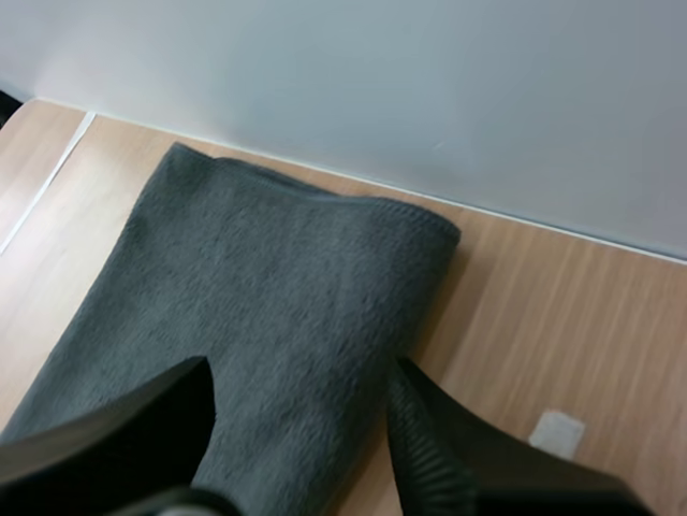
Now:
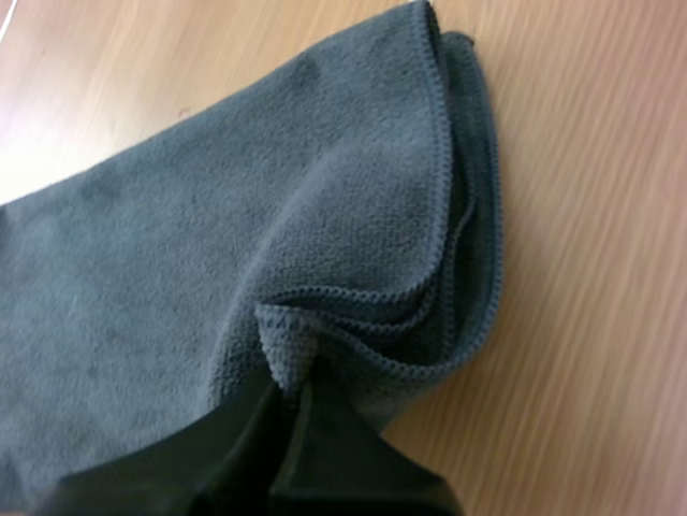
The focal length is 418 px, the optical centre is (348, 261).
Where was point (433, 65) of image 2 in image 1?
moved
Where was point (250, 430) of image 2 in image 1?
on the gripper
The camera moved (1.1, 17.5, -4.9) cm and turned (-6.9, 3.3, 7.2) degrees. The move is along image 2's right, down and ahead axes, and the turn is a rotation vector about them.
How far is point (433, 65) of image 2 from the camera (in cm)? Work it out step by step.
Match in image 1: it moved, so can't triangulate
Depth ≈ 14.4 cm
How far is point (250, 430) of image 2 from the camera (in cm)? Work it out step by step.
Match in image 1: it moves with the camera, so can't triangulate
Depth ≈ 7.2 cm
